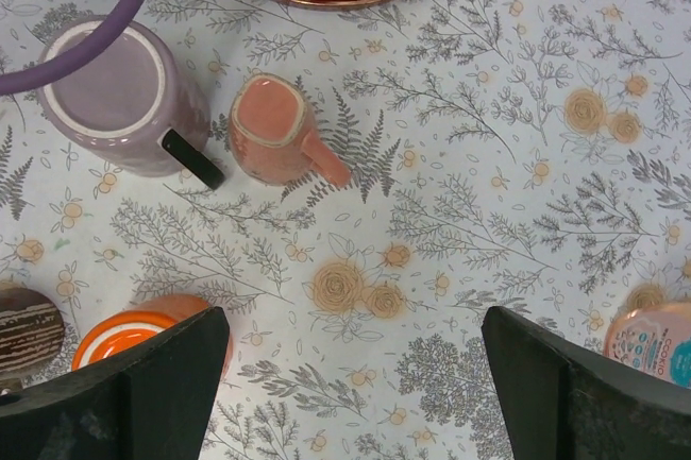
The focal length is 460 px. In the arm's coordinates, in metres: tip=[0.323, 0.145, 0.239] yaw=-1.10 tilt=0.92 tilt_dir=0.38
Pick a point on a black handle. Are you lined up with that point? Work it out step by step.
Black handle: pixel (175, 146)
Where the gripper would land if lowered straight down: (326, 292)
Offset right in the picture ~ -0.099 m
Offset up in the picture ~ 0.097 m
Picture right, in the arm's axes = (cos(yaw), sin(yaw)) = (cos(-1.10), sin(-1.10)) = (0.454, -0.891)
Picture up, in the arm's axes = (-sin(yaw), cos(yaw)) = (0.891, 0.454)
Move = offset right * picture right + offset up * picture up = -0.099 * (0.454, -0.891) + 0.097 * (0.891, 0.454) = (0.041, 0.132) m
New position = tip + move = (0.323, 0.145) + (0.041, 0.132) = (0.364, 0.277) m
Length of the move = sqrt(0.041**2 + 0.132**2) = 0.138 m
Lined up (within 0.02 m)? 0.138 >= 0.02, so no
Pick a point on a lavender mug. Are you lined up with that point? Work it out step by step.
Lavender mug: pixel (125, 106)
Where the gripper would land if lowered straight down: (326, 292)
Offset right in the picture ~ -0.123 m
Offset up in the picture ~ 0.117 m
Picture right, in the arm's axes = (cos(yaw), sin(yaw)) = (cos(-1.10), sin(-1.10)) = (0.454, -0.891)
Picture up, in the arm's axes = (-sin(yaw), cos(yaw)) = (0.891, 0.454)
Move = offset right * picture right + offset up * picture up = -0.123 * (0.454, -0.891) + 0.117 * (0.891, 0.454) = (0.048, 0.163) m
New position = tip + move = (0.323, 0.145) + (0.048, 0.163) = (0.371, 0.308) m
Length of the move = sqrt(0.048**2 + 0.163**2) = 0.170 m
Lined up (within 0.02 m)? 0.170 >= 0.02, so no
